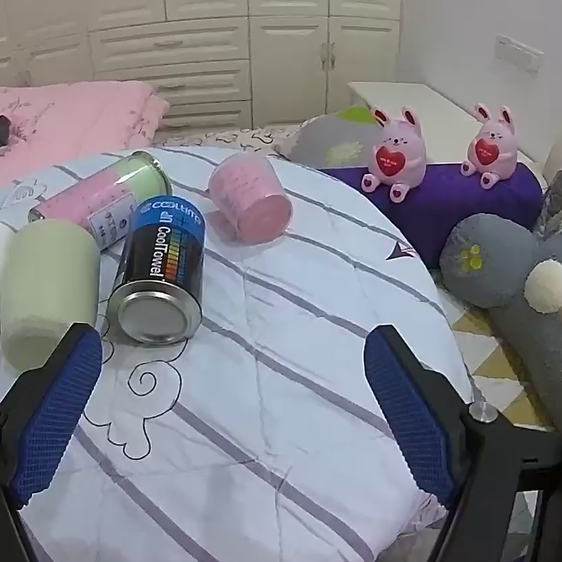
the pink cup width estimate (centimetres)	5.8
the pink cup real-world length (centimetres)	8.7
depth to the pink cup (centimetres)	36.1
